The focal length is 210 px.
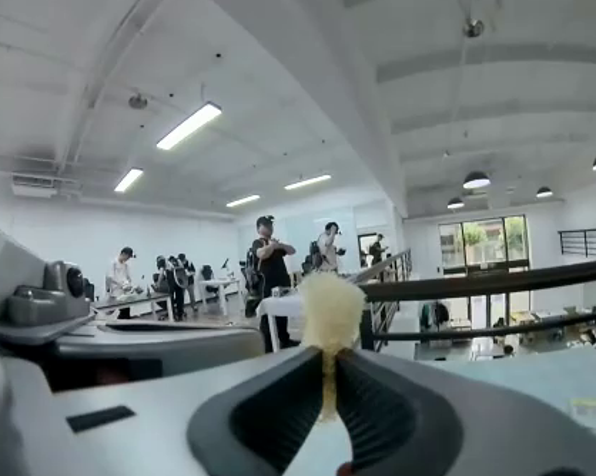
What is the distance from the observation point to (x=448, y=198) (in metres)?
5.117

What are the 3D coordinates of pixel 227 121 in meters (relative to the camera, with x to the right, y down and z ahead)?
(-1.209, -1.916, 3.348)

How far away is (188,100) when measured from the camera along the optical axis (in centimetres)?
271.5

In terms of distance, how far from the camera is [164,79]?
2238mm

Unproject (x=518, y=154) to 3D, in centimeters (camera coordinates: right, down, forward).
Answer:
(530.9, -217.2, 348.7)

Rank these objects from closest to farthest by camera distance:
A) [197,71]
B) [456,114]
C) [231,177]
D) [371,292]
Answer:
1. [371,292]
2. [197,71]
3. [456,114]
4. [231,177]

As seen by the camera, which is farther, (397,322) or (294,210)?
(294,210)

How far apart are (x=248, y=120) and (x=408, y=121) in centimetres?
289.4

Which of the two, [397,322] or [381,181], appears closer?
[397,322]

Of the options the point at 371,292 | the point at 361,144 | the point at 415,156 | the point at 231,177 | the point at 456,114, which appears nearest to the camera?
the point at 371,292

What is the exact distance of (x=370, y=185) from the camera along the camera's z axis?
4.990 metres

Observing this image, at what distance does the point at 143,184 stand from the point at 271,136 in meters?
3.075

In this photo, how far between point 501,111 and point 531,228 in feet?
11.966

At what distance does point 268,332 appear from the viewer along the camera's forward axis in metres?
2.178

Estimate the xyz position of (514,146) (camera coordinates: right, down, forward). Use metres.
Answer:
(4.921, -2.259, 3.320)

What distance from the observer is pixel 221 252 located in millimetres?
5611

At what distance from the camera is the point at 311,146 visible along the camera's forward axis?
4.319 meters

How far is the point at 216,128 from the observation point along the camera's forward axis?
348.0cm

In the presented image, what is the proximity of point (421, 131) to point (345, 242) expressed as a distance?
299.5cm

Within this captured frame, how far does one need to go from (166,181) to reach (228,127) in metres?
2.413

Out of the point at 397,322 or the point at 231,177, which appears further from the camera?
the point at 231,177

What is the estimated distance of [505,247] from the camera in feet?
14.272

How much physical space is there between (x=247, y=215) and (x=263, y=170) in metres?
1.411
